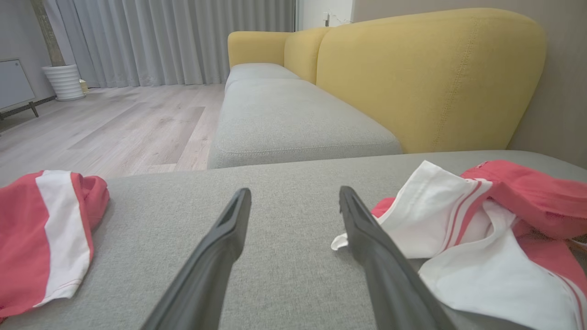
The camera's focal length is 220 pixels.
Would you say the surface at [47, 254] or the surface at [380, 74] is farther from the camera?
The surface at [380, 74]
At what distance from the camera does the surface at [358, 290] appear? (in cm)
20.0 centimetres
Compare the surface at [444, 24] with the surface at [96, 41]: which one is closer to the camera?
The surface at [444, 24]
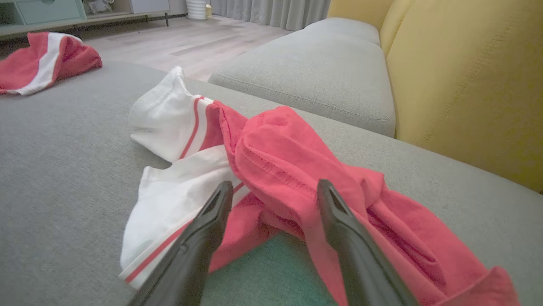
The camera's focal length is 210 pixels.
Would you say the surface at [382, 153] or the surface at [288, 275] is farther from the camera?
The surface at [382, 153]
At what distance from the camera does the surface at [63, 193] appear? (in cm)
19.8 centimetres
Compare the surface at [42, 113] with the surface at [48, 58]: which one is closer to the camera?
The surface at [42, 113]
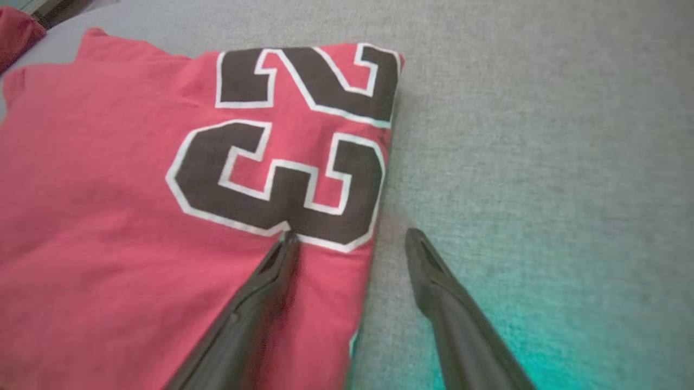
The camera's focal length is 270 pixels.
Would you say the surface at [641, 223] or the surface at [478, 99] is farther from the camera?
The surface at [478, 99]
At what distance from the camera does the surface at [641, 328] appear? (in cm)
7.1 centimetres
Compare the surface at [604, 111] with the surface at [150, 36]: which one is closer to the camera?
The surface at [604, 111]
